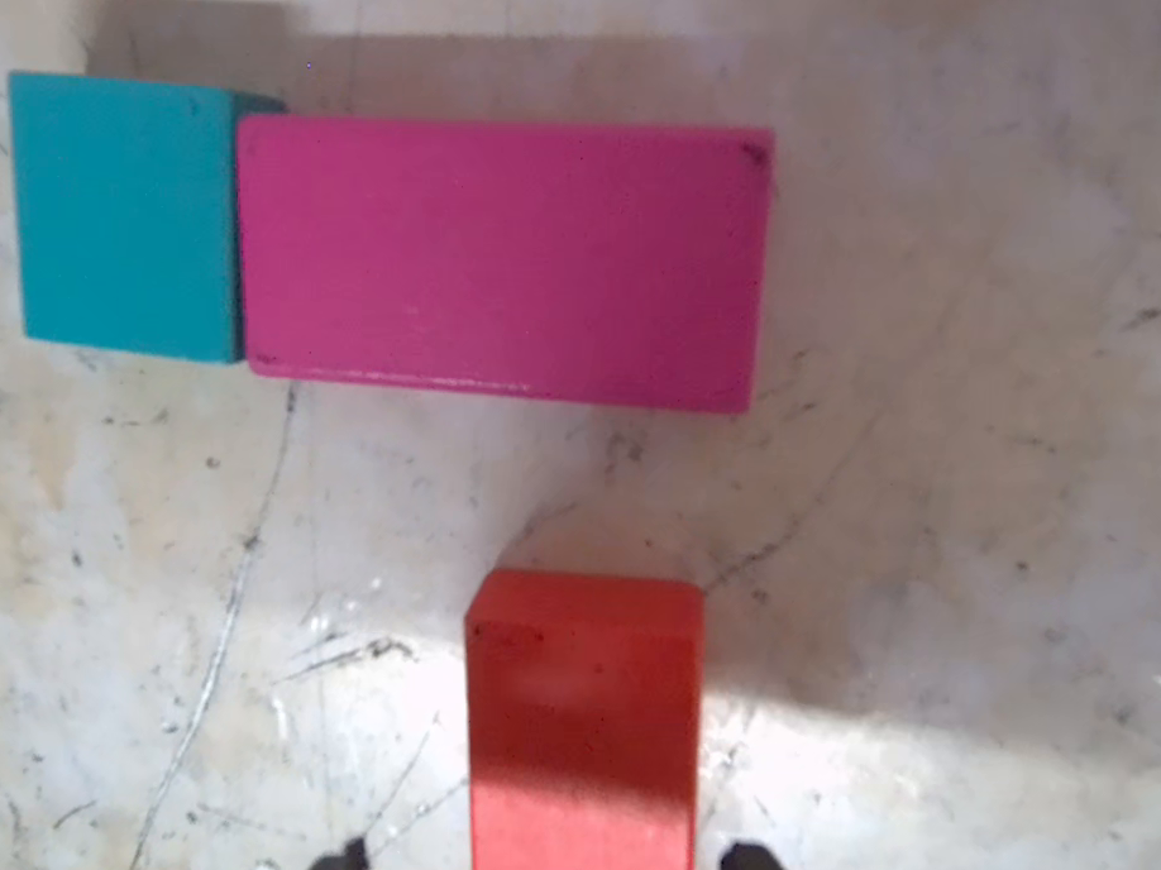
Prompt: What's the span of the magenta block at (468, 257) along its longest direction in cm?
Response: 6.1

